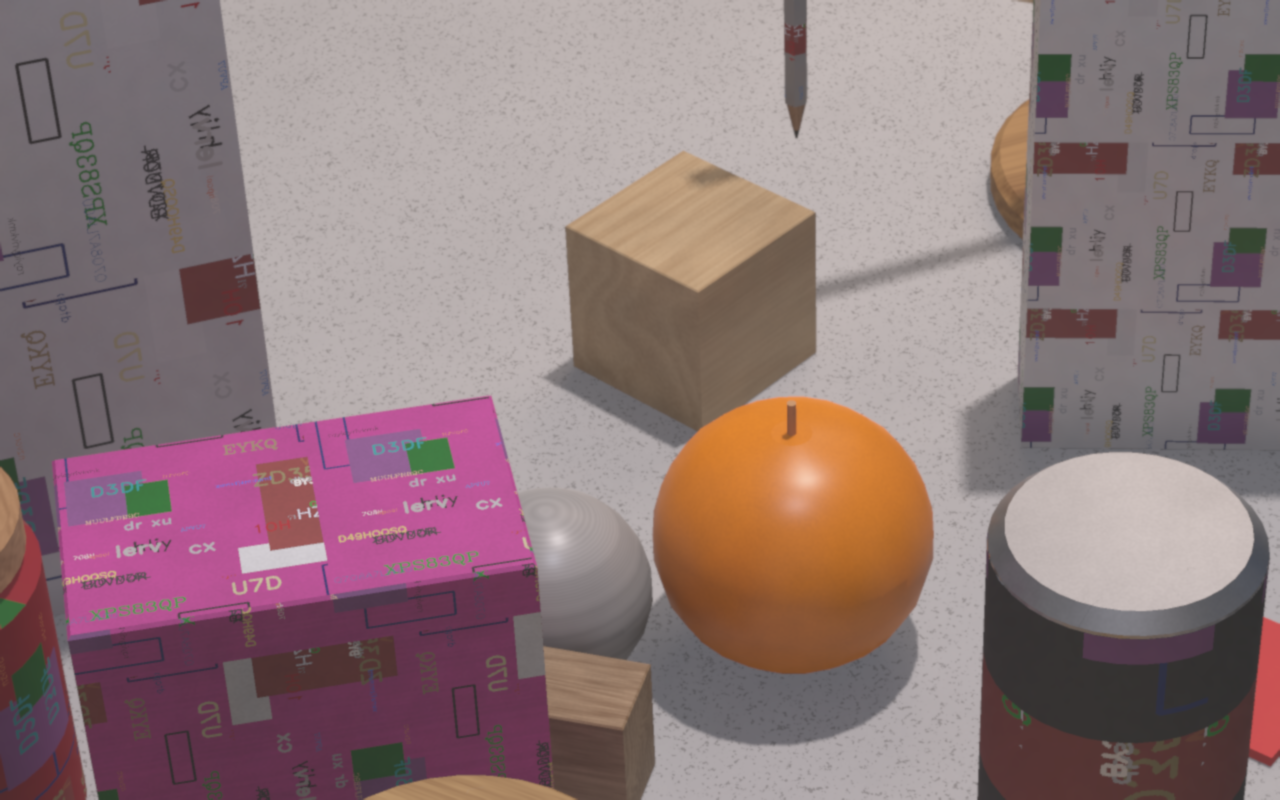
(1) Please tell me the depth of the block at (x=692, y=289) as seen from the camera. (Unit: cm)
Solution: 97
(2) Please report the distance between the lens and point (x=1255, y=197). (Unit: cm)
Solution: 92
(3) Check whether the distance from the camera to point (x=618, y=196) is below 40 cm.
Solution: no
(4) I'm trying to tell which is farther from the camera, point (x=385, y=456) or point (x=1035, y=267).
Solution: point (x=1035, y=267)
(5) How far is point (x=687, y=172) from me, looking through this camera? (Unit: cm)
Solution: 101
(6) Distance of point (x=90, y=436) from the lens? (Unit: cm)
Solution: 91
